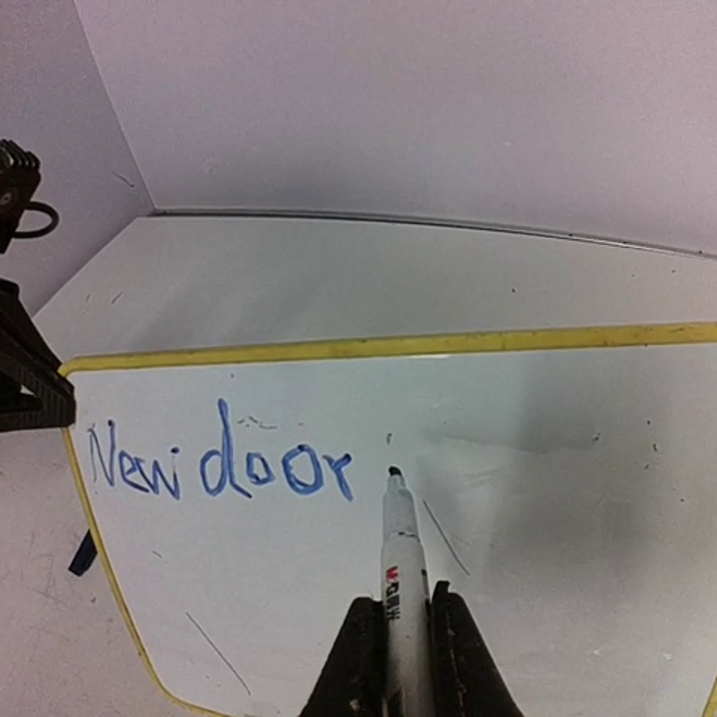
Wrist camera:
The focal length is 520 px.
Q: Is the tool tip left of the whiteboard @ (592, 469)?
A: Yes.
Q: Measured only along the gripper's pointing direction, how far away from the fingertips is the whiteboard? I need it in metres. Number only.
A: 0.065
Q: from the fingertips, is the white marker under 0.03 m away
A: Yes.
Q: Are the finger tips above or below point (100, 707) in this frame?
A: Above.
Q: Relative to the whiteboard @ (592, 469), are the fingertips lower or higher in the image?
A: Lower.
